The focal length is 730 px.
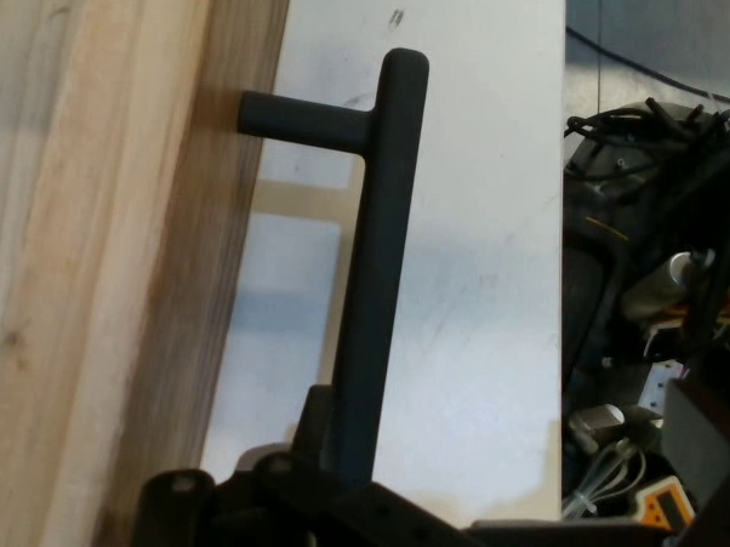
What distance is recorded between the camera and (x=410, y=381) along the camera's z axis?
0.269 m

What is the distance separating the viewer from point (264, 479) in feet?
0.401

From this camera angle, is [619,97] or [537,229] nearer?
[537,229]

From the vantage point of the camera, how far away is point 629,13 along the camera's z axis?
98.9cm

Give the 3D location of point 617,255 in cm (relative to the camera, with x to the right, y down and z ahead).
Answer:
(24.8, -1.8, 72.5)

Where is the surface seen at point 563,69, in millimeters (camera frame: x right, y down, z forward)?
(82, -84, 305)

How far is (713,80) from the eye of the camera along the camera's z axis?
0.972 metres

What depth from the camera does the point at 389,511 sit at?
106mm

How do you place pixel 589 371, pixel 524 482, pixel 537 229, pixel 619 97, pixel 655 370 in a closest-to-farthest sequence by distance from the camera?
1. pixel 524 482
2. pixel 537 229
3. pixel 655 370
4. pixel 589 371
5. pixel 619 97

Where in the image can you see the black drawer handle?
[369, 263]

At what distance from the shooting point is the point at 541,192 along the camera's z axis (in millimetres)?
289

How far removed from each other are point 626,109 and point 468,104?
547 mm

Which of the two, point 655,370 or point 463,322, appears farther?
point 655,370

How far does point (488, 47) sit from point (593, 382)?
410 millimetres

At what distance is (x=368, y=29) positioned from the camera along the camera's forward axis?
1.000 feet

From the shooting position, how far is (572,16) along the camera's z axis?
0.981 metres

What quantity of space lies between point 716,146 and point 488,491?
56.4cm

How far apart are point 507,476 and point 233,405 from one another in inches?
3.99
